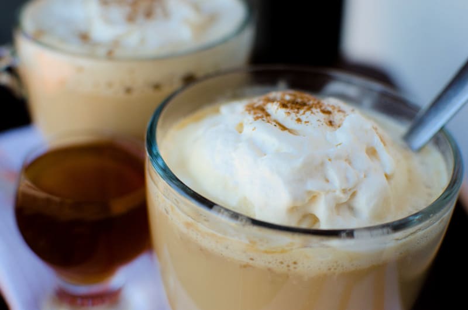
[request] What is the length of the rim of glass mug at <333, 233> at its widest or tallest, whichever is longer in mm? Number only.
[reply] 94
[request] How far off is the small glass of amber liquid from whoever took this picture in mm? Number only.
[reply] 289
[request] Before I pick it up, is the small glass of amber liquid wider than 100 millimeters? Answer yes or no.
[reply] no
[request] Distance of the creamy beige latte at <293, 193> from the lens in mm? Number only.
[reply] 231
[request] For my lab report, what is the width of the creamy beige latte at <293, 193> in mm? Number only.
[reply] 90
